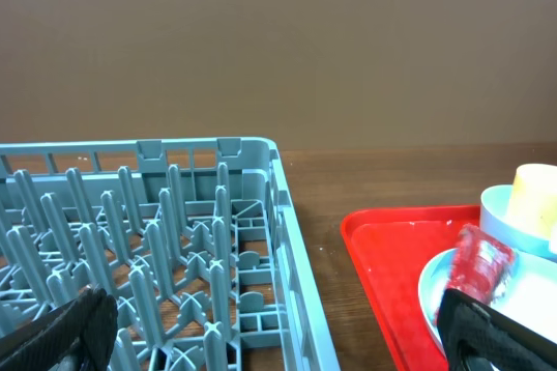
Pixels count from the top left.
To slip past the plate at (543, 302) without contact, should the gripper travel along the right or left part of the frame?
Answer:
left
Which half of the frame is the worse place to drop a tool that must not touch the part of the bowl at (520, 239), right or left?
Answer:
right
